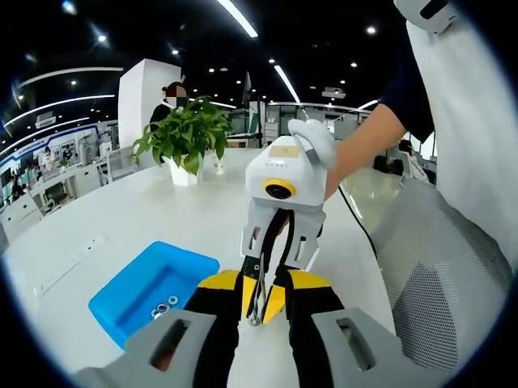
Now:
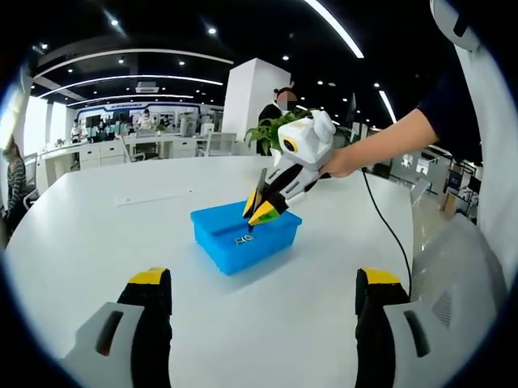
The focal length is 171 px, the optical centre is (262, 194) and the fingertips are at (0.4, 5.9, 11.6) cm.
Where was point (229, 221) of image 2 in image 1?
[140, 284]
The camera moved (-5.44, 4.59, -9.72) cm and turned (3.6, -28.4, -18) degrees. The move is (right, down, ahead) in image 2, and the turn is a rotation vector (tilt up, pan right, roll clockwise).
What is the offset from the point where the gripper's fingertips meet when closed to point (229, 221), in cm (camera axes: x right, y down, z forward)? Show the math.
In image 1: (140, 284)
Lens distortion: too large to triangulate
Depth by eye ≈ 33.3 cm
Right of the camera = (x − centre x) × depth / focal length = (229 − 262) × 33.3 / 171 = -6.4 cm
Down from the camera = (y − centre y) × depth / focal length = (221 − 194) × 33.3 / 171 = 5.3 cm
From the fingertips = (right, down, depth) − fingertips = (-6.4, 5.3, 33.3) − (0.4, 5.9, 11.6) = (-6.8, -0.6, 21.7) cm
Between the fingers? no
